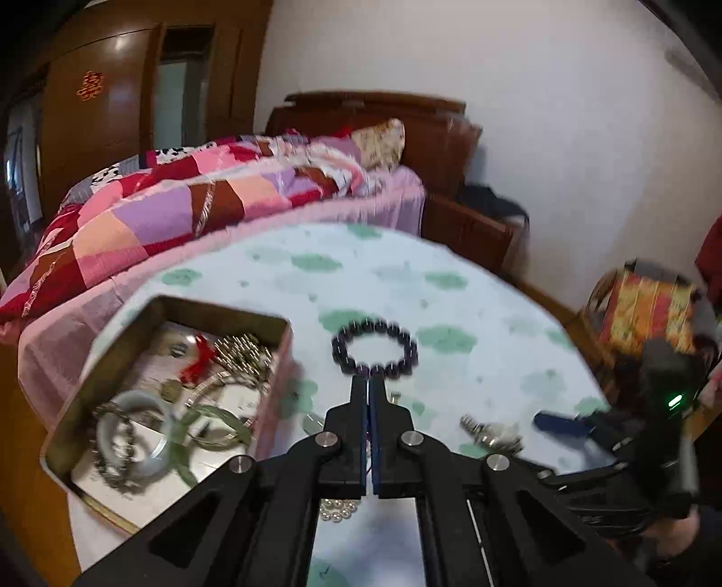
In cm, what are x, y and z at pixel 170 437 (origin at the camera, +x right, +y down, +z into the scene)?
(-13.1, 8.5, 14.1)

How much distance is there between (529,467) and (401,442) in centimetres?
13.5

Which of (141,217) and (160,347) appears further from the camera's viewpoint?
(141,217)

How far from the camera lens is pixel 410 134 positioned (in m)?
1.442

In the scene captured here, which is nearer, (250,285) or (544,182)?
(250,285)

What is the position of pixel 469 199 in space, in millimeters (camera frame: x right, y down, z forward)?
(586, -619, 1369)

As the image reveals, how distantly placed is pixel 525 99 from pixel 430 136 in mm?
674

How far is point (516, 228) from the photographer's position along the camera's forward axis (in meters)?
1.240

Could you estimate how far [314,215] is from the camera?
0.970 meters

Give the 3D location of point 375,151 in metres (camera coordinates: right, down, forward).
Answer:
(0.068, -0.924, 1.423)

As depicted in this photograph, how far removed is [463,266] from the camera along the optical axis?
1.388 feet

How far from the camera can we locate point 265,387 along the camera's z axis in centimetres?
21.1

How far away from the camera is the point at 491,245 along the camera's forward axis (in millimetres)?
1290

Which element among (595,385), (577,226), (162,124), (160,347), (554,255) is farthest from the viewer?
(162,124)

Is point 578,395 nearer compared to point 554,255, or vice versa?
point 578,395

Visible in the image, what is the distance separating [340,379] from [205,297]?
0.617ft

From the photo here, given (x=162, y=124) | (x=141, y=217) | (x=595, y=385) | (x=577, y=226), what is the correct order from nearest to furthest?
(x=595, y=385) → (x=141, y=217) → (x=577, y=226) → (x=162, y=124)

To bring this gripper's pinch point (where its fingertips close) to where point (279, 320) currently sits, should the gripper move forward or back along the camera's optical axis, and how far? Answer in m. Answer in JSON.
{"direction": "forward", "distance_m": 0.093}

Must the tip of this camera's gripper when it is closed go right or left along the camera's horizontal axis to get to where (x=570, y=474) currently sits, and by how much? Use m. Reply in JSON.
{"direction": "right", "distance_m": 0.134}

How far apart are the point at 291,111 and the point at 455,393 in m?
2.712

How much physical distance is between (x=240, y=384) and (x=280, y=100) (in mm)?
3193

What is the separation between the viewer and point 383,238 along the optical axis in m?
0.456

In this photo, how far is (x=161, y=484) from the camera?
0.402 feet

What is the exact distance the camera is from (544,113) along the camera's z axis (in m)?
1.036

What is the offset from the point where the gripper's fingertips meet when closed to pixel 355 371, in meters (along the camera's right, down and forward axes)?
(-0.007, 0.018, 0.113)

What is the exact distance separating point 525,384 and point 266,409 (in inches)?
9.85

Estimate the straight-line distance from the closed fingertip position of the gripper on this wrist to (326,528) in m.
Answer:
0.106
